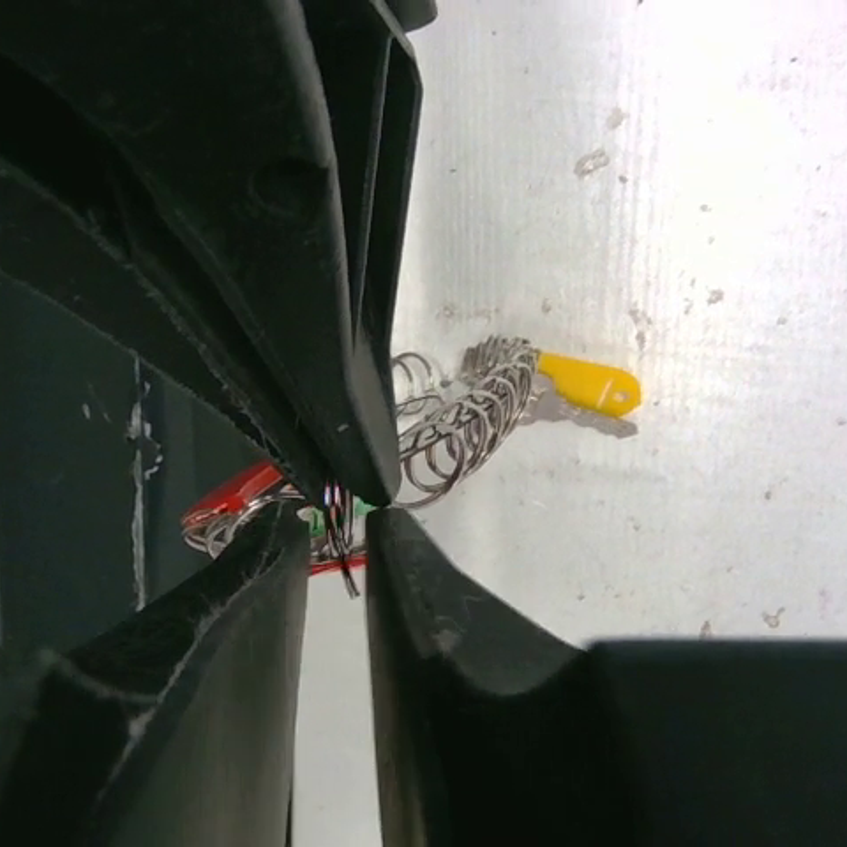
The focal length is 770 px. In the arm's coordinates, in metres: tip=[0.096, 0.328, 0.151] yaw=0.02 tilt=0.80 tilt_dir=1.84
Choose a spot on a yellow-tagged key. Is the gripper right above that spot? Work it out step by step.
Yellow-tagged key: at (595, 387)
Spot straight below the gripper: (432, 431)
Gap right in the picture ≈ 0.058 m
Gap up in the picture ≈ 0.018 m
Picture right, in the arm's axes = (cos(yaw), sin(yaw)) = (cos(0.02), sin(0.02)) = (1.000, 0.020)
Picture up, in the arm's axes = (-sin(yaw), cos(yaw)) = (-0.020, 1.000)
Move = gap right × picture right + gap up × picture up = 0.058 × (1.000, 0.020) + 0.018 × (-0.020, 1.000) = (0.058, 0.019) m
Target = tip + move = (0.096, 0.328) + (0.058, 0.019) = (0.154, 0.347) m
Distance to move = √(0.058² + 0.019²) = 0.061 m
Lined up (within 0.02 m)? 0.061 ≥ 0.02, so no
